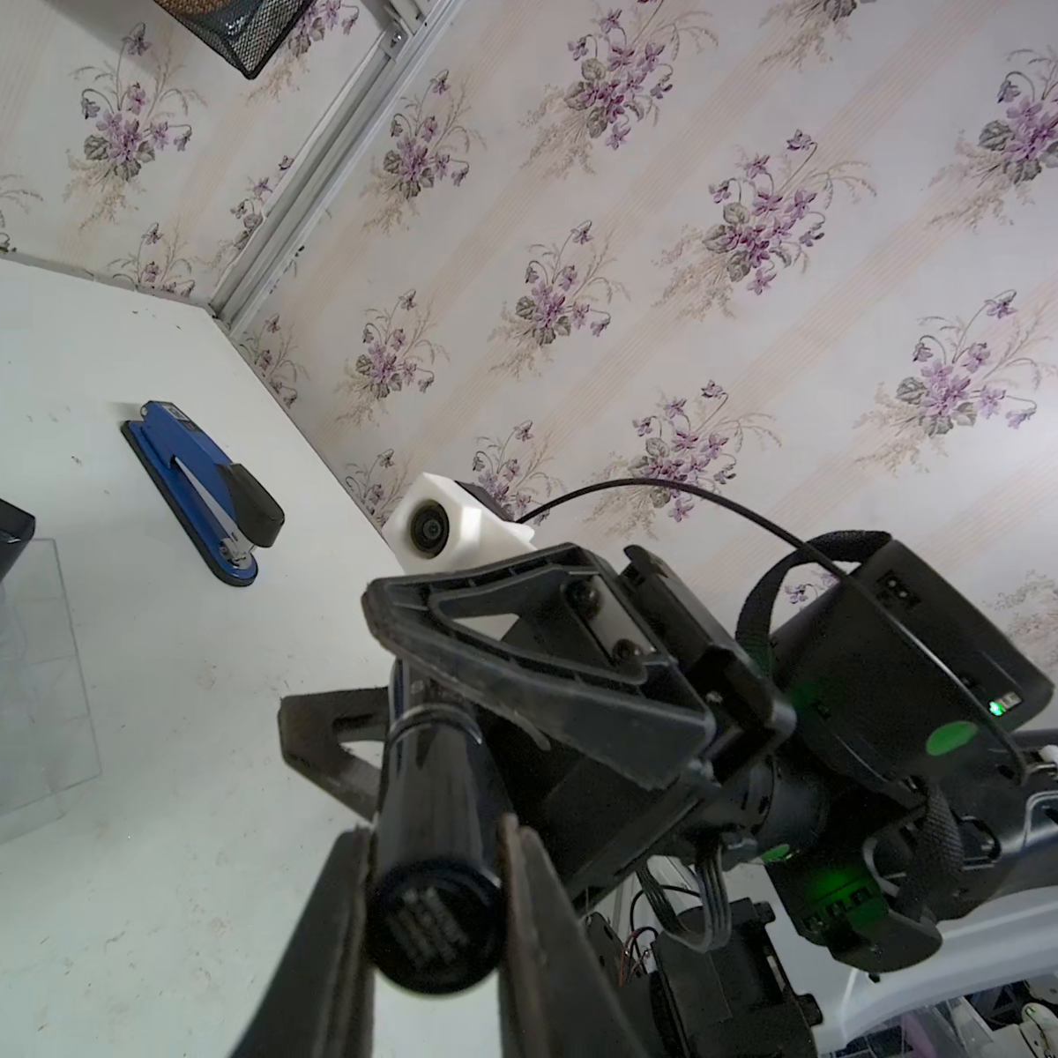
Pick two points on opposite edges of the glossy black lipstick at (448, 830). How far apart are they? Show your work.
Actual size ≈ 1.7 cm
Opposite edges: (375, 826), (497, 833)
Size in the image = √((497 - 375)² + (833 - 826)²) = 122 px
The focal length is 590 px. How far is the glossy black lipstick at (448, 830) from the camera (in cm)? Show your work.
Distance = focal length × actual size / size in the image = 590 × 1.7 / 122 = 8.2 cm
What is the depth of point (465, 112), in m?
0.682
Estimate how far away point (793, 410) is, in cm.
61.2
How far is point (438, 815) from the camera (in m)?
0.084
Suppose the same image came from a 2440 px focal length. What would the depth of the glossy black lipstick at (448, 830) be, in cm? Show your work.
Distance = focal length × actual size / size in the image = 2440 × 1.7 / 122 = 34.0 cm
